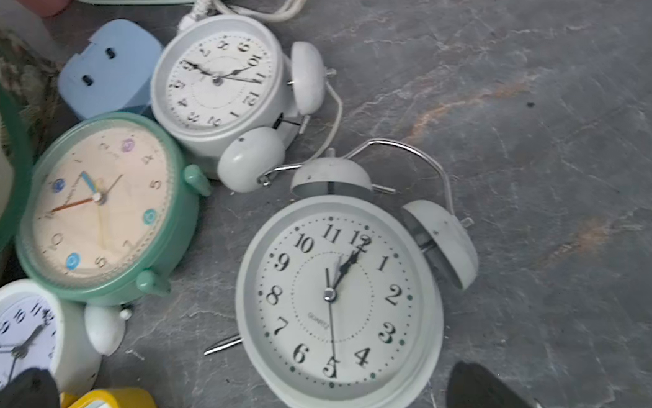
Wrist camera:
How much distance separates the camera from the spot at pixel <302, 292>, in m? ~0.240 m
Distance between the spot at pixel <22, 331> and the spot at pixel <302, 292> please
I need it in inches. ~7.8 in
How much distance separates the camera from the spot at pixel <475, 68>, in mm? ~318 mm
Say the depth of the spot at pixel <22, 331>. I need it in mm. ~265 mm
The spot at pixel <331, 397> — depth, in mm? ~220 mm
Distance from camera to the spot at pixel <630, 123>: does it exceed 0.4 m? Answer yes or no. No
